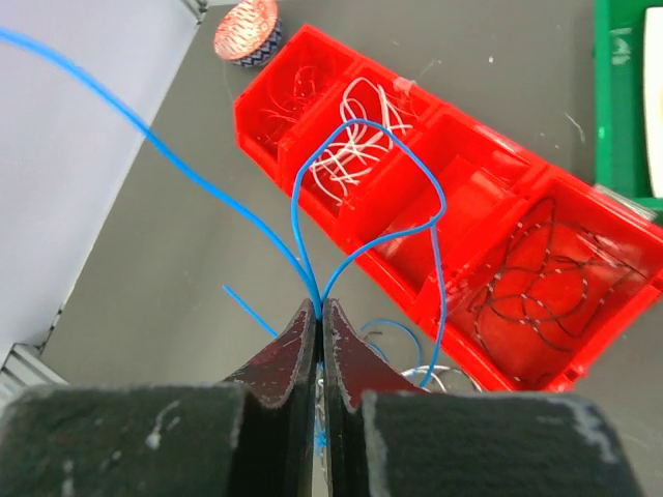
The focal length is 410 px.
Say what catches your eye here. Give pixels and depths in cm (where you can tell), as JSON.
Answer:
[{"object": "patterned bowl", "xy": [249, 29], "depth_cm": 65.4}, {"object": "thin blue cable", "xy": [351, 122]}]

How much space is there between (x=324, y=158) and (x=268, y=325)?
0.219m

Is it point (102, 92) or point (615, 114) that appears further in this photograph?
point (102, 92)

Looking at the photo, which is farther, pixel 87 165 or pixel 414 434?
pixel 87 165

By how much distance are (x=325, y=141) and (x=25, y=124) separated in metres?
0.506

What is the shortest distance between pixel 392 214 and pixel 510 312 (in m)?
0.159

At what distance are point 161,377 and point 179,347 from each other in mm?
47

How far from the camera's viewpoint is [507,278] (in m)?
0.395

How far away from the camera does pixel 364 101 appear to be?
0.487 m

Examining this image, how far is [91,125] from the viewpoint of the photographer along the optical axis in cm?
71.8

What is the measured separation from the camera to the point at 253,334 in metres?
0.502

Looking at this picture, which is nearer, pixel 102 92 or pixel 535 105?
pixel 535 105

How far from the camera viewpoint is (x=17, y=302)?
687mm

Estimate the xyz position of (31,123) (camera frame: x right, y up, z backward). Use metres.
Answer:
(-0.480, 0.206, -0.642)

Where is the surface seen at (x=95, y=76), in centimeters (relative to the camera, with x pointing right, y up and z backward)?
(-41.3, 30.9, -70.4)

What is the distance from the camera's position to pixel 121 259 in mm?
649

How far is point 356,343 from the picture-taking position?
0.100 m

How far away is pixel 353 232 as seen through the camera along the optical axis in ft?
1.405
